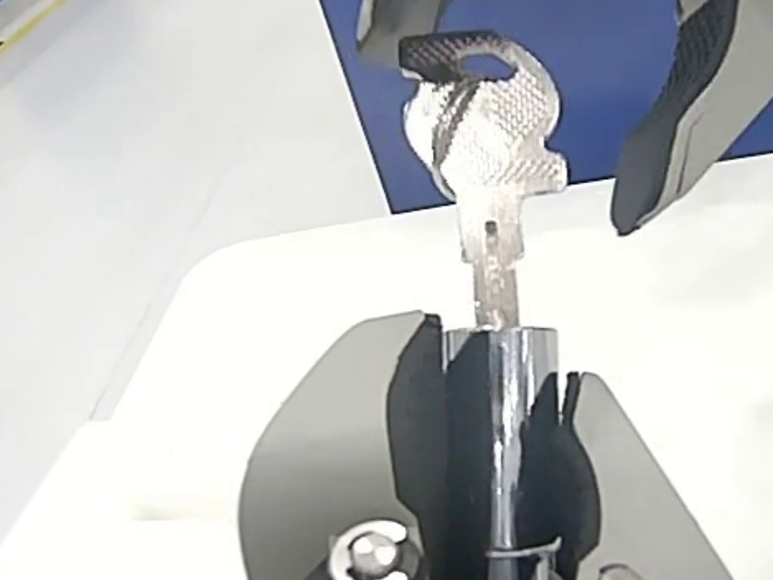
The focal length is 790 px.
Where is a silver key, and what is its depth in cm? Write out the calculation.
Pixel: (490, 157)
Opposite edges: (475, 33), (501, 327)
Apparent size = √((501 − 475)² + (327 − 33)²) = 295 px
Actual size ≈ 4.4 cm
Distance from the camera = focal length × actual size ÷ apparent size = 790 × 4.4 ÷ 295 = 11.8 cm
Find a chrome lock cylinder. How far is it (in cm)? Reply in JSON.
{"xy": [510, 496], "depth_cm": 11.2}
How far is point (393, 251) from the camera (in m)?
0.65
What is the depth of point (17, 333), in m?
1.82
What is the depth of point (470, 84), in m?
0.12
